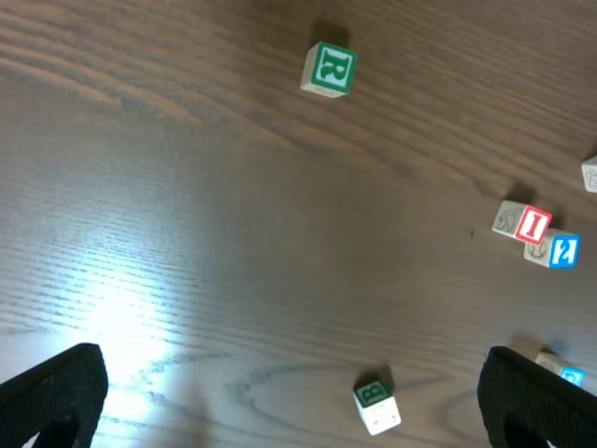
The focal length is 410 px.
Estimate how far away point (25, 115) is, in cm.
27.9
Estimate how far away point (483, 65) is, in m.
0.341
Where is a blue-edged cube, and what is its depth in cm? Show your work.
Pixel: (555, 254)
Opposite edges: (549, 266), (556, 230)
Apparent size = √((556 − 549)² + (266 − 230)²) = 37 px
Actual size ≈ 3.3 cm
Depth = focal length × actual size / apparent size = 410 × 3.3 / 37 = 36.6 cm
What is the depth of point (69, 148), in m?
0.289
